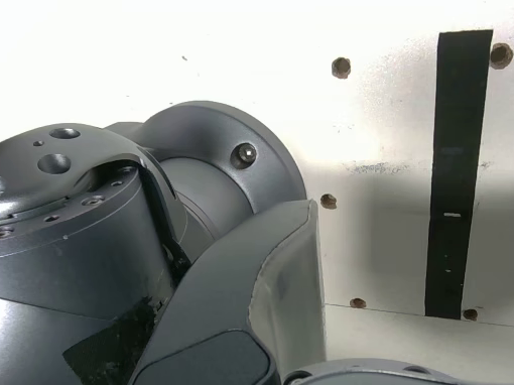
(1) What's the distance to the narrow black tape strip located at (459, 169) from the camera position? Roughly is fine.
Solution: Approximately 18 centimetres
(2) open gripper how much for the narrow black tape strip located at (459, 169)? Roughly is fine.
Solution: Approximately 2 centimetres
